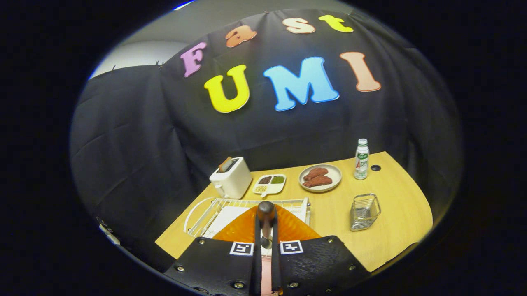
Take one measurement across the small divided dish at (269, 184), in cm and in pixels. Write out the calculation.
Actual size ≈ 16.2 cm
Edges: (253, 187), (284, 184)
Apparent size = √((284 − 253)² + (187 − 184)²) = 31 px
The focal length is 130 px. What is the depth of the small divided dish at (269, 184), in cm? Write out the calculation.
Depth = focal length × actual size ÷ apparent size = 130 × 16.2 ÷ 31 = 67.9 cm
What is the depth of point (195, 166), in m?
1.06
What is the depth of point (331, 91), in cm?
59.4
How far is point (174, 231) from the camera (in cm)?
43.2
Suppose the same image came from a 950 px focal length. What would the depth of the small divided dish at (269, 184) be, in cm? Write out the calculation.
Depth = focal length × actual size ÷ apparent size = 950 × 16.2 ÷ 31 = 496.5 cm
